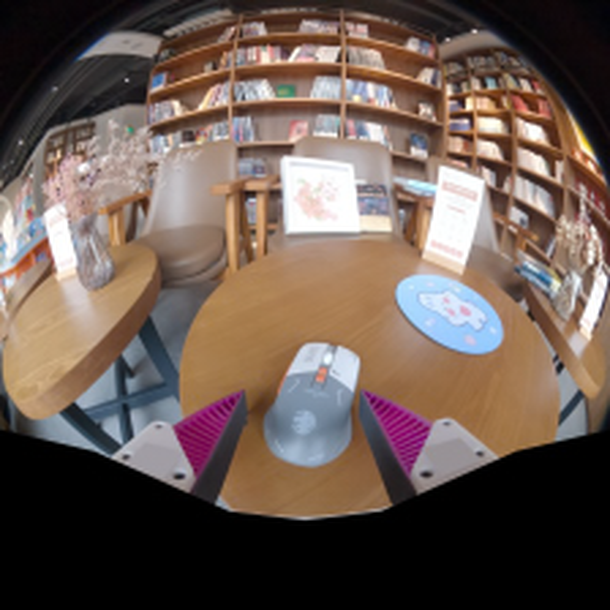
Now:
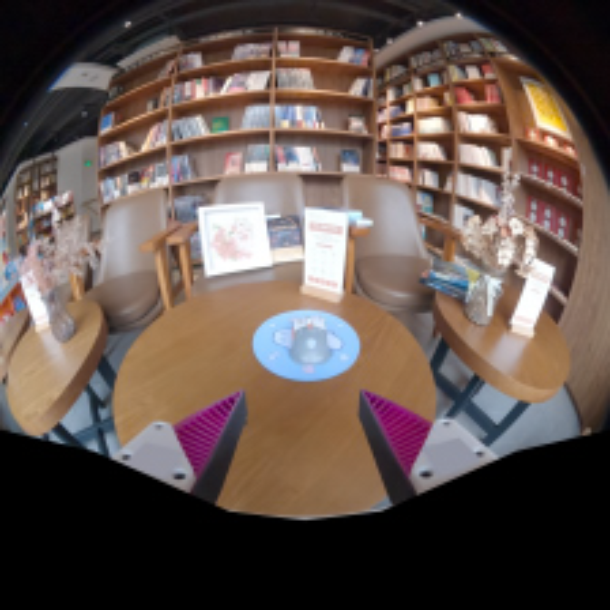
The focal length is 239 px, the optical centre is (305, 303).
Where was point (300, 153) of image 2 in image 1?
[371, 130]
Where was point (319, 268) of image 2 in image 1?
[447, 233]
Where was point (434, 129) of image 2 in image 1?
[493, 129]
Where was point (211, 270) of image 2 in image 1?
[292, 227]
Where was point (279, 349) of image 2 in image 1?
[431, 315]
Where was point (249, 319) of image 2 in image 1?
[379, 277]
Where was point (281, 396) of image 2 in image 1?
[455, 370]
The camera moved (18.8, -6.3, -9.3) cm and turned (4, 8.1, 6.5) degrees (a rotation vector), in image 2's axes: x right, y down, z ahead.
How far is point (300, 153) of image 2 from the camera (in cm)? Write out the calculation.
In image 1: (371, 130)
Lens distortion: too large to triangulate
Depth by eye ≈ 163.8 cm
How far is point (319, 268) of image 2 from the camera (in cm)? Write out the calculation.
In image 1: (447, 233)
Lens distortion: too large to triangulate
Depth by eye ≈ 57.0 cm
